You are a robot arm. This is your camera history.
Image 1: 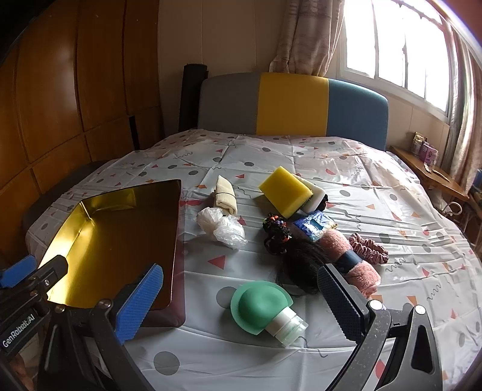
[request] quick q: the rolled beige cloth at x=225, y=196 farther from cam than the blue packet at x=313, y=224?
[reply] Yes.
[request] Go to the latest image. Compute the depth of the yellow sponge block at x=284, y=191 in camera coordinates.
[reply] 34.3 cm.
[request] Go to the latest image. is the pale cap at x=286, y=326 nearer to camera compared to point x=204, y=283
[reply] Yes.
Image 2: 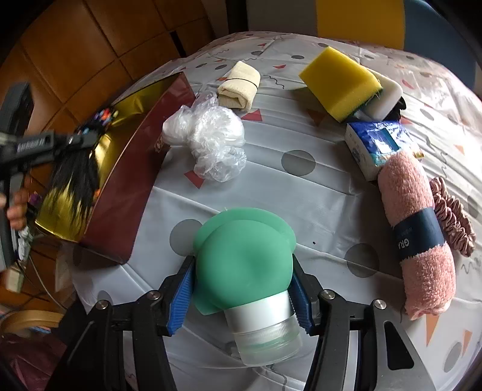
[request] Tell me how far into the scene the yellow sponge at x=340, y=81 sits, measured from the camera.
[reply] 13.5 cm.
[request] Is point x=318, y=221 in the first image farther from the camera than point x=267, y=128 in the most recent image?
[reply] Yes.
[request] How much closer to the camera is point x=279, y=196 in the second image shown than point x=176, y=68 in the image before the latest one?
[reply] 92.5 cm.
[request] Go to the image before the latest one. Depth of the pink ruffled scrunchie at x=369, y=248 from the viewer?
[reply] 25.7 cm.
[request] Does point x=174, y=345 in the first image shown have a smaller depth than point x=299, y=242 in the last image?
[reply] No.
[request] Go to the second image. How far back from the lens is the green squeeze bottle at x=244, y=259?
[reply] 8.8 cm.
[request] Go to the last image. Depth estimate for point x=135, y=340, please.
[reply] 4.5 cm.
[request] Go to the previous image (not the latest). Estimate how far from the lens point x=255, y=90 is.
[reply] 85.3 cm.
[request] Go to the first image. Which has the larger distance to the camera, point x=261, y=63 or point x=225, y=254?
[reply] Point x=261, y=63.
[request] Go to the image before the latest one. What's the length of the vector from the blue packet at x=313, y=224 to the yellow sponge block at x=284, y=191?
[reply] 8.7 cm.
